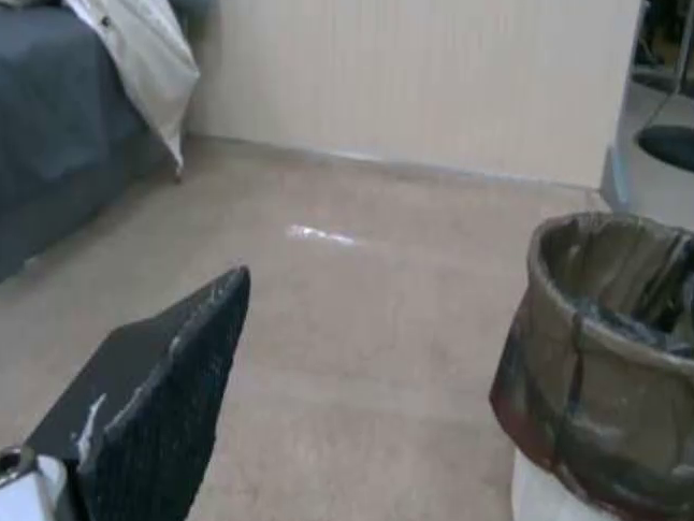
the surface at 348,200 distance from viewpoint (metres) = 1.3
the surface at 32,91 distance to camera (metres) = 0.9
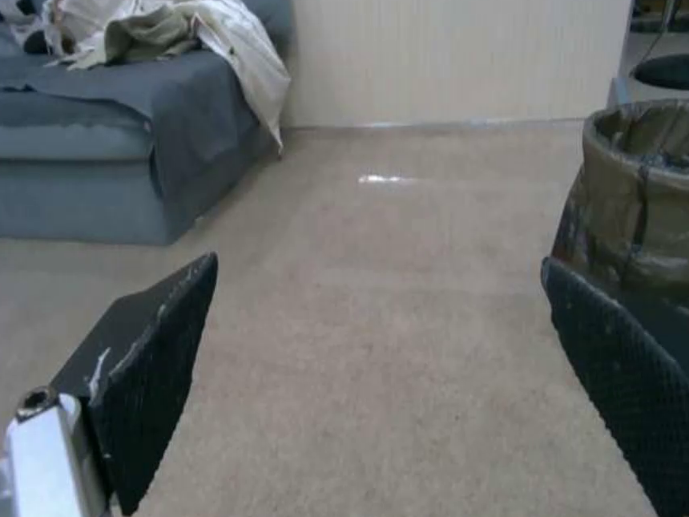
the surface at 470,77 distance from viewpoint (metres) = 1.4
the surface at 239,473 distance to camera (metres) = 0.4
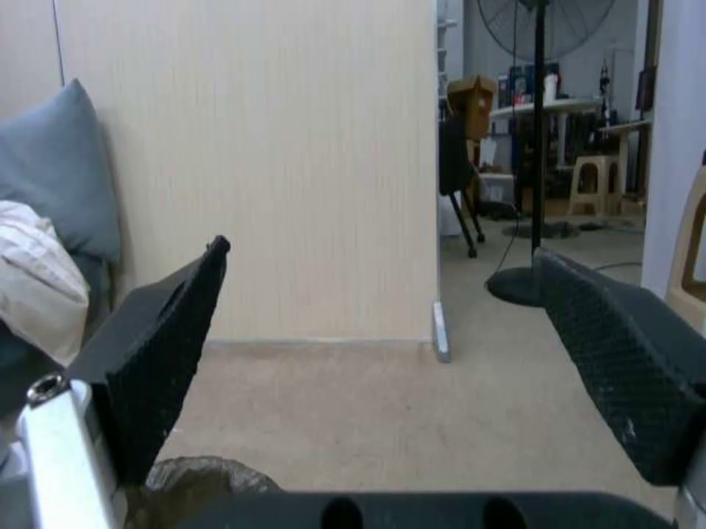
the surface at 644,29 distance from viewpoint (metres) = 4.0
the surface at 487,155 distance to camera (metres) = 3.9
